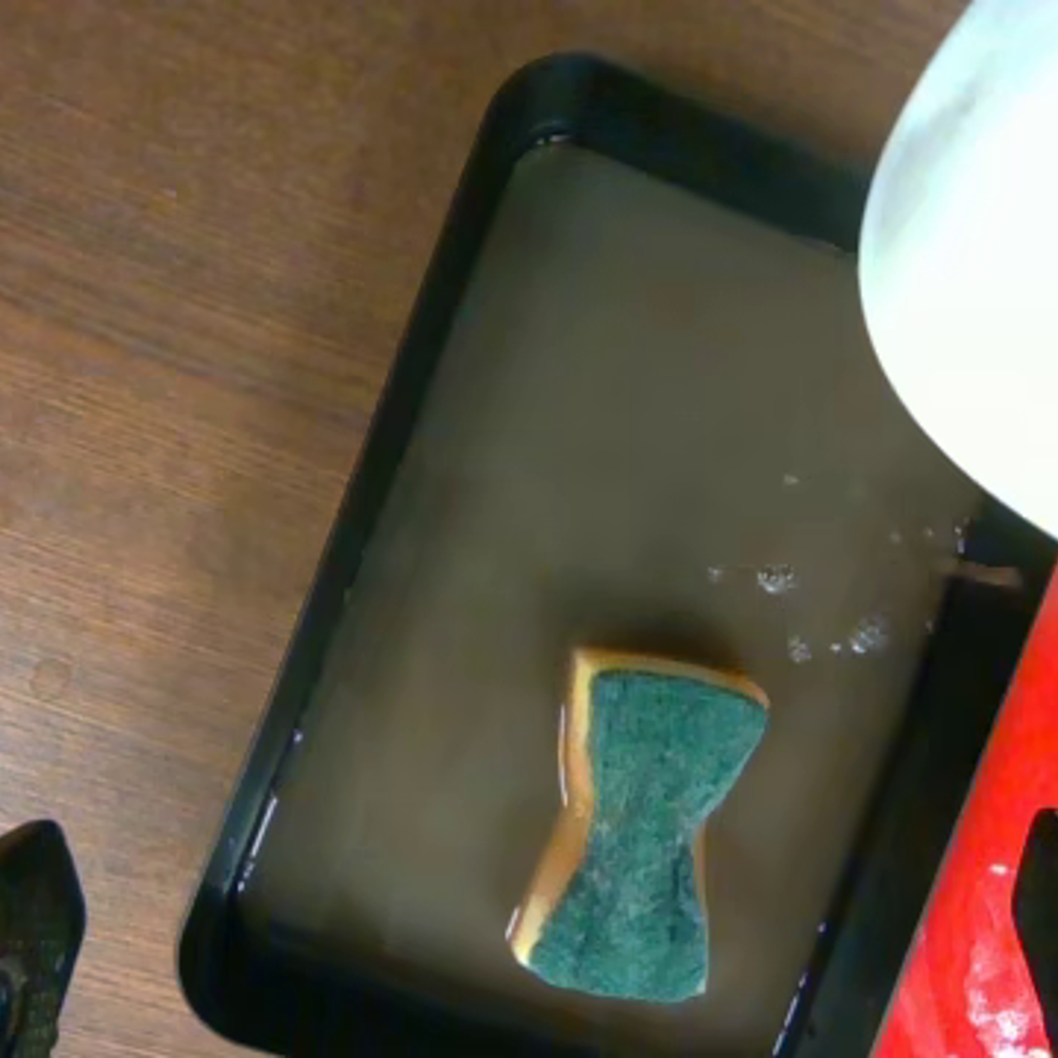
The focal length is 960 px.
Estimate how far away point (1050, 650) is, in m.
0.30
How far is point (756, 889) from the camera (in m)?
0.29
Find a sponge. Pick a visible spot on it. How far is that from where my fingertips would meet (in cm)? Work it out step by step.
Where the fingertips would meet: at (545, 869), depth ≈ 9.5 cm
Sponge: at (642, 809), depth ≈ 26.4 cm
Forward = object depth - fingertip depth = 26.4 - 9.5 = 16.9 cm
Right of the fingertips ≈ 2.5 cm
Down from the fingertips ≈ 4.3 cm
Distance = sqrt(forward^2 + right^2 + down^2) = sqrt(16.9^2 + 2.5^2 + 4.3^2) = 17.6 cm
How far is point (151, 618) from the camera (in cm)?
27.5
